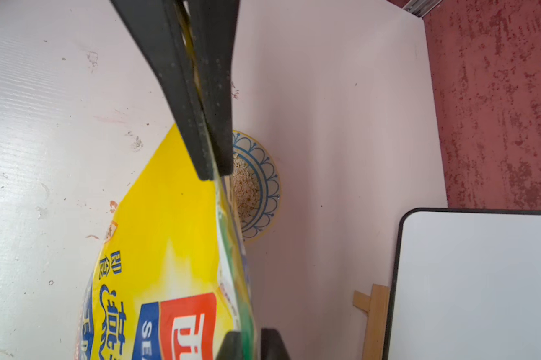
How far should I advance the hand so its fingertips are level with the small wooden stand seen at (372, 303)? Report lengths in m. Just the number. 0.19
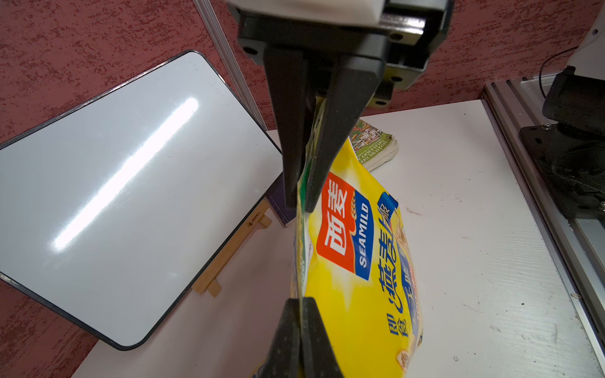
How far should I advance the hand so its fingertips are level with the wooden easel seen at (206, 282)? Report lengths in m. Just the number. 0.19
